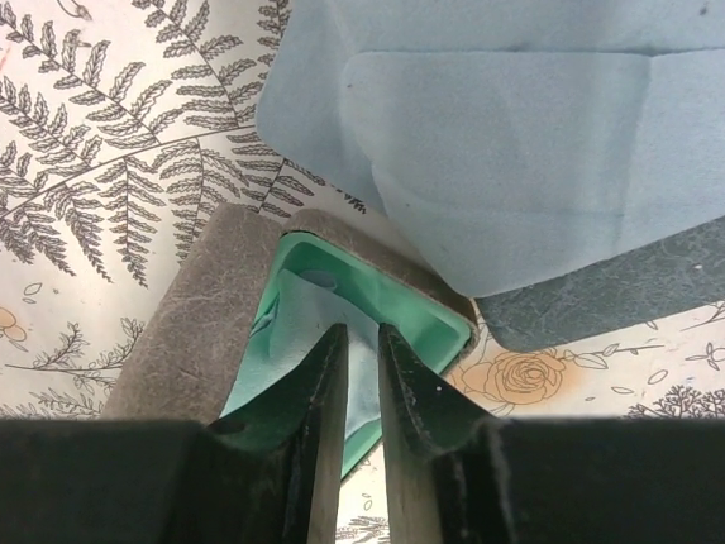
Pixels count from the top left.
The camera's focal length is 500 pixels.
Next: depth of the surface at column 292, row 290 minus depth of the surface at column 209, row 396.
Approx. 4 cm.

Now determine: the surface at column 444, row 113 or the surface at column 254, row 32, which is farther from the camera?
The surface at column 254, row 32.

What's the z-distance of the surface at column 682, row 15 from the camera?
Approx. 8 cm.

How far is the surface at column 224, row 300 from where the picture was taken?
Approx. 12 cm.

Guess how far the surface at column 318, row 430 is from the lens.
Approx. 7 cm.

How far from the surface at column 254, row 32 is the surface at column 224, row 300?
Approx. 7 cm.

